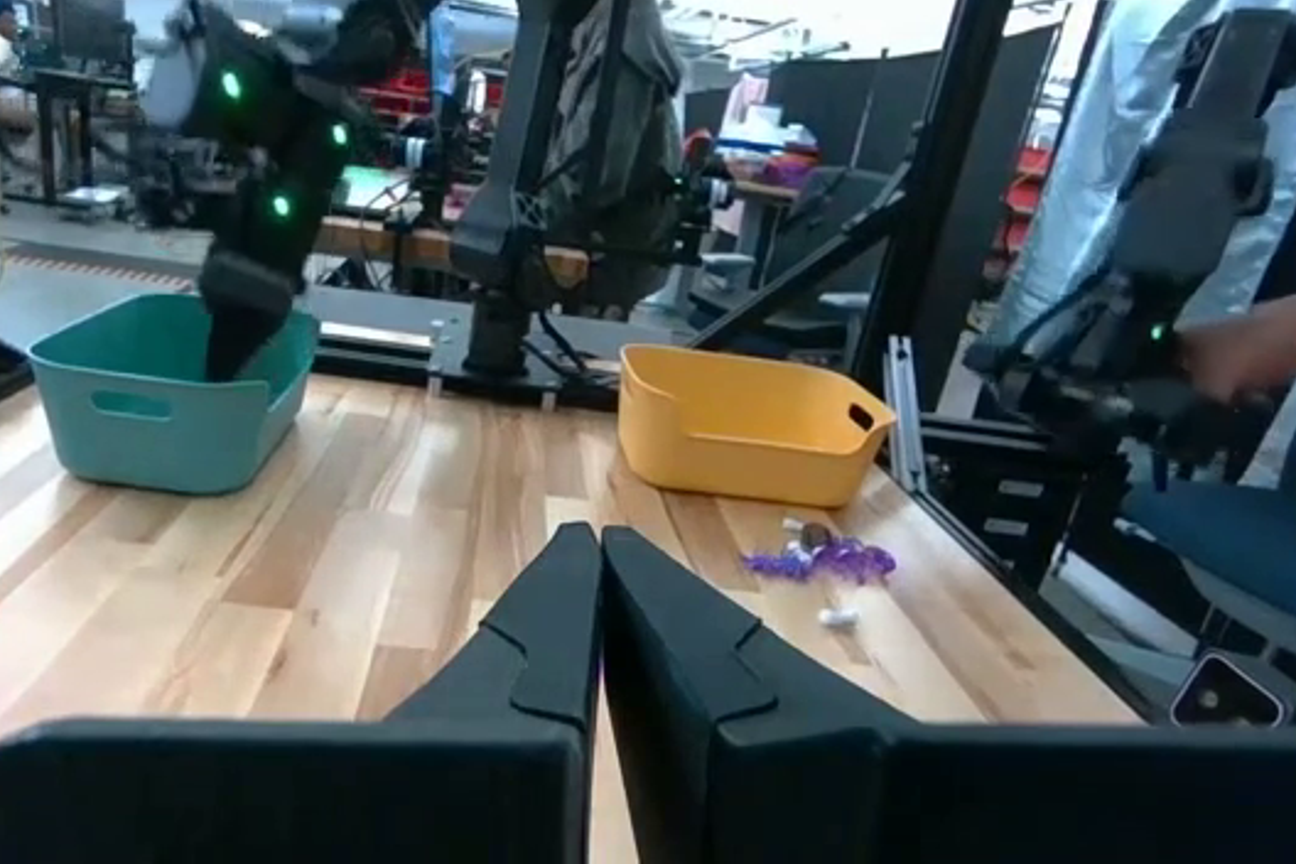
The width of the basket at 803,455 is 8 inches.
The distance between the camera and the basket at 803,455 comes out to 24 inches.
